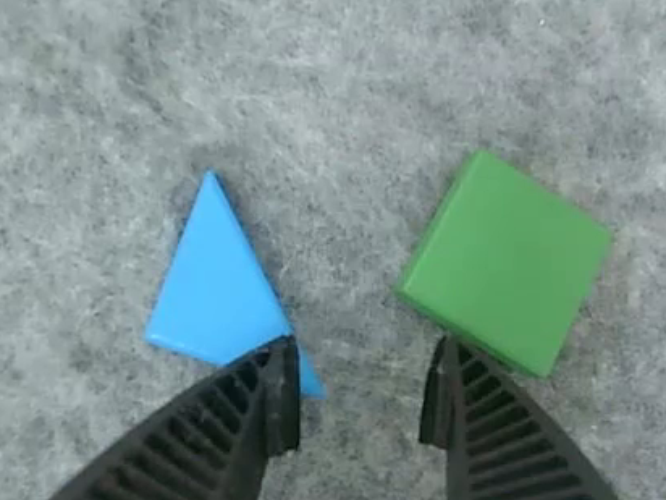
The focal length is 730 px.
At what distance from the camera does pixel column 374, row 10 appear? (Unit: mm) No need to be exact. Spell it out.
One hundred sixty-one millimetres
So how far away from us is pixel column 354, row 68 in this picture? (Unit: mm) No need to be exact. Spell it out.
One hundred fifty-eight millimetres
the camera and pixel column 154, row 122 less than 80 millimetres apart?
No
Tell me the distance from the viewpoint to pixel column 558, row 193. (Unit: mm) No need to be exact. Spell it out.
One hundred sixty-six millimetres
